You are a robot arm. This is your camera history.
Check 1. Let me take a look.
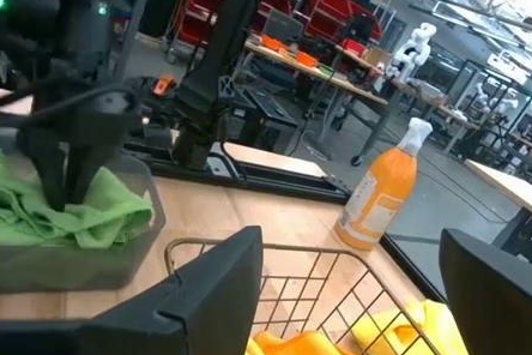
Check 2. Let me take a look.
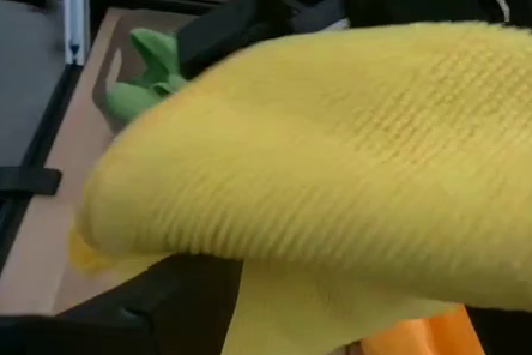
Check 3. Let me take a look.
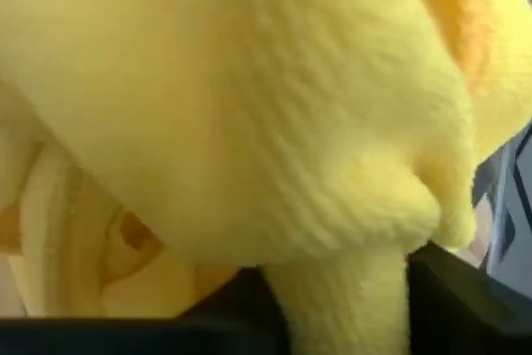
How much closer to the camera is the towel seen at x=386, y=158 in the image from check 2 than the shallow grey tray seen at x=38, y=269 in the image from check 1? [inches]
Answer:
10.6
